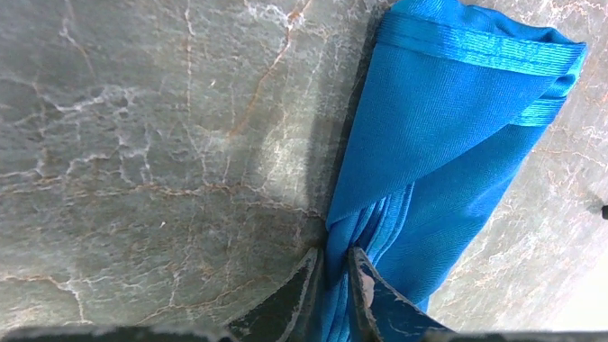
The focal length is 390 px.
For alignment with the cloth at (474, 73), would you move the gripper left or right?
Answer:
right
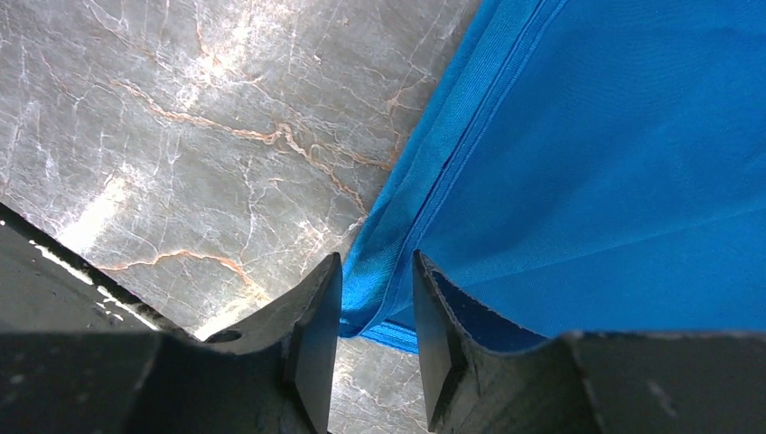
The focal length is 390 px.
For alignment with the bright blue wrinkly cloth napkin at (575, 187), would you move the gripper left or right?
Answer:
right
